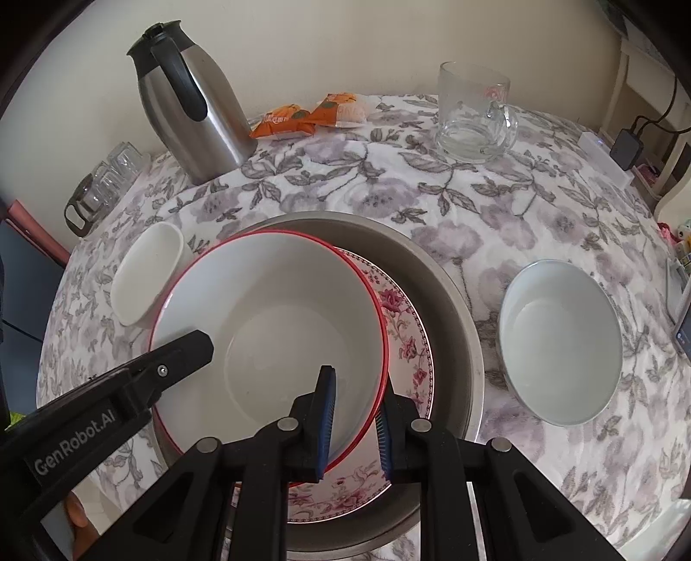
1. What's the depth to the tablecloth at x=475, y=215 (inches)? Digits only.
9.2
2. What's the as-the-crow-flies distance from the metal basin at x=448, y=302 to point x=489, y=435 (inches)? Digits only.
4.3
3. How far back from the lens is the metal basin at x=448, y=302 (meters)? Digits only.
0.146
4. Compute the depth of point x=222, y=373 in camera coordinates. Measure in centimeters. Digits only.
14.4
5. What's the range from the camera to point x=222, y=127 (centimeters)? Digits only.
27.4
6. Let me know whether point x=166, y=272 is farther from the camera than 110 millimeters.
Yes.
